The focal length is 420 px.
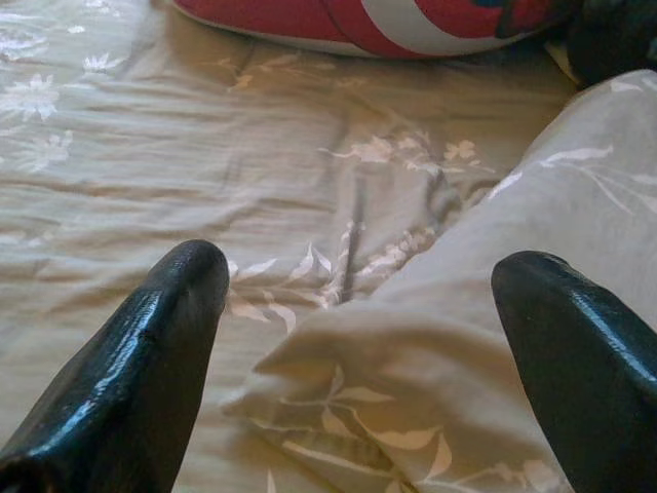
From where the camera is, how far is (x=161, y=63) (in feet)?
1.903

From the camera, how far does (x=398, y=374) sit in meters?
0.260

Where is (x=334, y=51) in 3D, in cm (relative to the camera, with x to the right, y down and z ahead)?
(0.6, -29.2, 61.7)

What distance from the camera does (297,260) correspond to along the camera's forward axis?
40.7 centimetres

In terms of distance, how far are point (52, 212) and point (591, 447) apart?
0.468 metres

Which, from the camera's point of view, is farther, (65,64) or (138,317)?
(65,64)

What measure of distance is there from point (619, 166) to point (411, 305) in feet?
0.924

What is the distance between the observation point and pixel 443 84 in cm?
61.9

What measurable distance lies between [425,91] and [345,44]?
5.30 inches

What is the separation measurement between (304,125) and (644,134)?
0.382 m

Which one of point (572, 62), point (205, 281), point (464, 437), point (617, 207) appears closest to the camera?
point (205, 281)

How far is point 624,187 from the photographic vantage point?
375 millimetres

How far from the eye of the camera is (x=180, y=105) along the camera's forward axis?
532 mm

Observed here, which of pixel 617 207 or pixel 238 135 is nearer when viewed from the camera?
pixel 617 207

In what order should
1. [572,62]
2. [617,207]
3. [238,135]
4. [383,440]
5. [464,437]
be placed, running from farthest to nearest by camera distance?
[572,62] → [238,135] → [617,207] → [383,440] → [464,437]

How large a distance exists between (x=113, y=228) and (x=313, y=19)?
1.246 ft

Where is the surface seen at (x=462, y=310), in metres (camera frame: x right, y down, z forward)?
(0.086, 0.042, 0.271)

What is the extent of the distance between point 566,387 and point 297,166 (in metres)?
0.440

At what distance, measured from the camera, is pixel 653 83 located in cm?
48.7

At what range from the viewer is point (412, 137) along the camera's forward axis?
0.549 meters

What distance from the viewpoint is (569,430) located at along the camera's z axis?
0.076 metres

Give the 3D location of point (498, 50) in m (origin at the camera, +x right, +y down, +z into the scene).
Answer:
(0.276, -0.321, 0.673)

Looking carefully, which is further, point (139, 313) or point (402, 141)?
point (402, 141)
